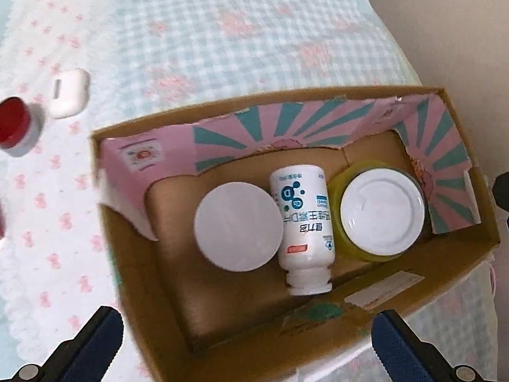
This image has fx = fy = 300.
**please estimate depth for the white calcium bottle at (302, 230)
I need it in inches. Round it.**
9 inches

**please estimate depth for the green-labelled jar at (385, 211)
I need it in inches. Round it.**
9 inches

**please estimate depth for the white earbud case at (69, 93)
I need it in inches. Round it.**
9 inches

**please estimate depth for the white round lid at (237, 226)
I need it in inches. Round it.**
8 inches

**please estimate depth for the red-capped jar at (11, 127)
I need it in inches. Round it.**
9 inches

